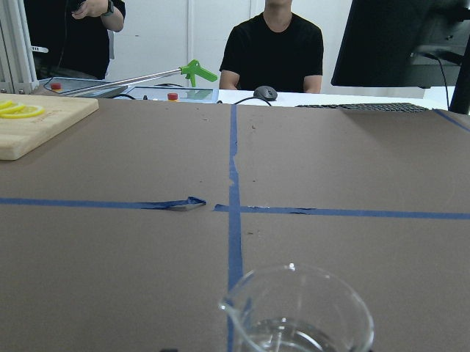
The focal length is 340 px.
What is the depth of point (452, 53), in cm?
75.9
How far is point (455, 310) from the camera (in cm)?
20.7
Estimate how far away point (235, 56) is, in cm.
159.6
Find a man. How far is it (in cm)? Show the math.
Position in the image: (273, 49)
Edges: (227, 43), (322, 47)
Apparent size = sqrt((322 - 227)^2 + (47 - 43)^2) = 95 px
True size: about 44.6 cm
Depth = focal length * true size / apparent size = 340 * 44.6 / 95 = 159.6 cm
